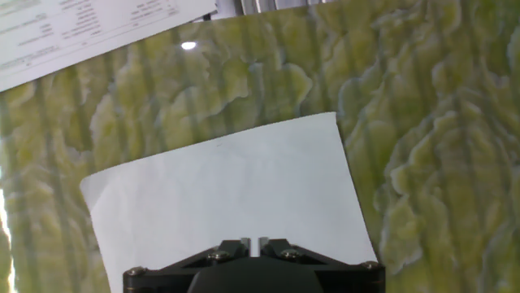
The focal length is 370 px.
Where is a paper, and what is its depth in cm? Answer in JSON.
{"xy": [253, 184], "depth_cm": 42.5}
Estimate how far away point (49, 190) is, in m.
0.41
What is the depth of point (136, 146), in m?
0.42
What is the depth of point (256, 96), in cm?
43.3
